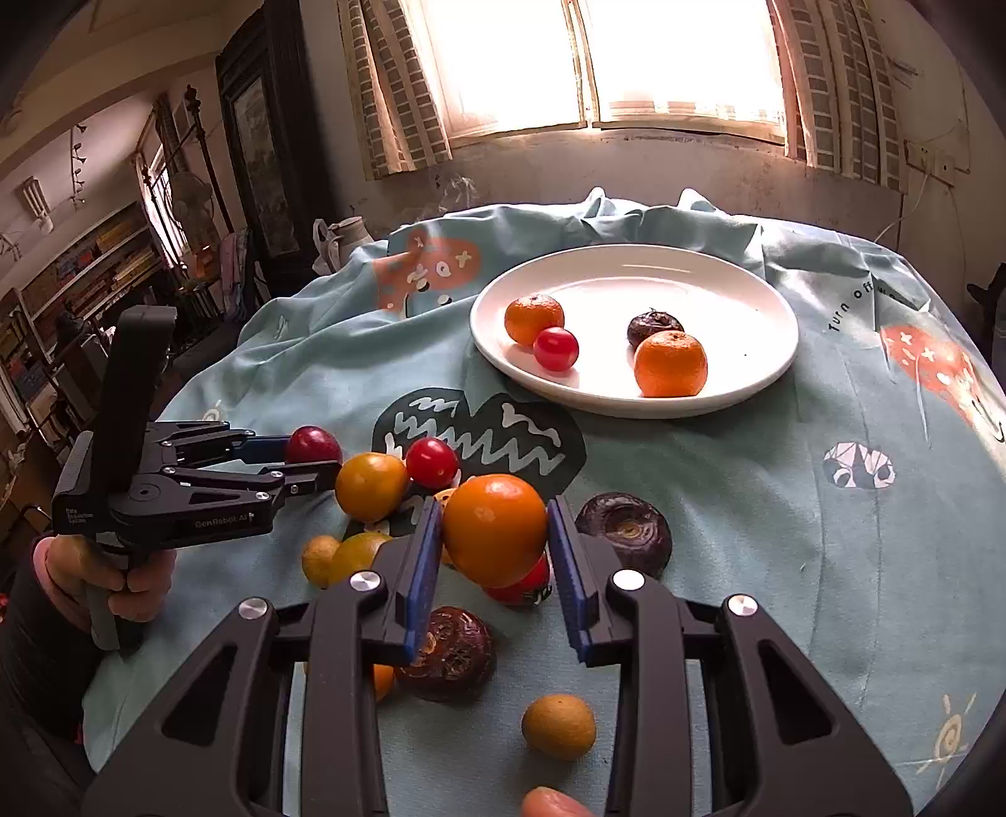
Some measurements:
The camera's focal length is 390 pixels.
Does the cherry tomato @ 555,349 exceed the width that fits between gripper fingers opened to 1.4 cm? yes
Look at the white plate @ 742,295: is the cherry tomato @ 555,349 to its left or its right in the photo? left
